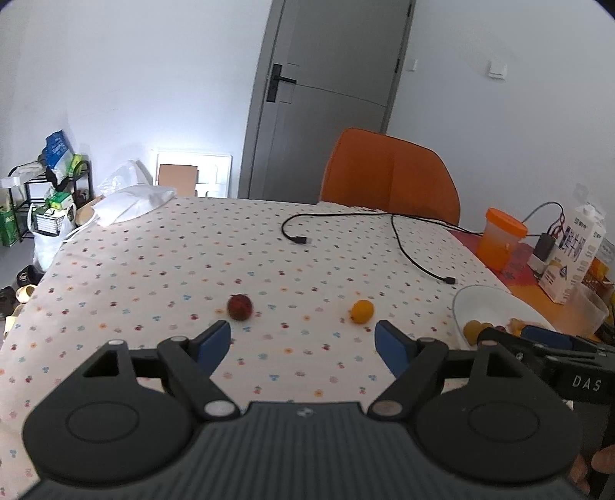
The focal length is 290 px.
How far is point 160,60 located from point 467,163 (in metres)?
1.686

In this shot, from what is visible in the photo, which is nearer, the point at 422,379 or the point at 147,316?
the point at 422,379

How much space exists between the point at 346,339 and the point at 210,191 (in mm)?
1595

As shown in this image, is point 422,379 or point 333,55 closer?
point 422,379

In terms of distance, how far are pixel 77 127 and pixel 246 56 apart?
1.127m

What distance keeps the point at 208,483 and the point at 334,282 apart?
1.057 feet

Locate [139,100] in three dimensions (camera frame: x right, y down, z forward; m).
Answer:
(-0.956, -0.904, 1.267)

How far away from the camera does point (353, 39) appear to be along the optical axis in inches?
52.96

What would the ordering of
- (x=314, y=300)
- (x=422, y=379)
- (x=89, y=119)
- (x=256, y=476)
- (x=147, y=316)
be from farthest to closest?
1. (x=89, y=119)
2. (x=314, y=300)
3. (x=147, y=316)
4. (x=422, y=379)
5. (x=256, y=476)

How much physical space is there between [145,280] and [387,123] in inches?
71.62

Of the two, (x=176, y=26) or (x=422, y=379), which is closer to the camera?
(x=422, y=379)

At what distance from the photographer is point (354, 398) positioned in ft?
0.705

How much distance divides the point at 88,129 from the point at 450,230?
6.314 feet

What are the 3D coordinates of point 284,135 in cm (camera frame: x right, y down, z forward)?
(-12.3, -72.1, 160.4)

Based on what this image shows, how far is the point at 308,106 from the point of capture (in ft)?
5.034

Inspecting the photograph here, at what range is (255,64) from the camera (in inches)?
52.67

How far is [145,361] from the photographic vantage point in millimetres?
82

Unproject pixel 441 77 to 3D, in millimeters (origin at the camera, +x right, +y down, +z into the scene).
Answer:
(718, -936, 1156)

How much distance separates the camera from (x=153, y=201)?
412mm

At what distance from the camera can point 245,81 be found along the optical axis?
138.3 centimetres

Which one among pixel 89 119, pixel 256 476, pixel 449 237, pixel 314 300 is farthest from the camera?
pixel 89 119

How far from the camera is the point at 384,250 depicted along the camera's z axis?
1.503 ft

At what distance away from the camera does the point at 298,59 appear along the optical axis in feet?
4.468
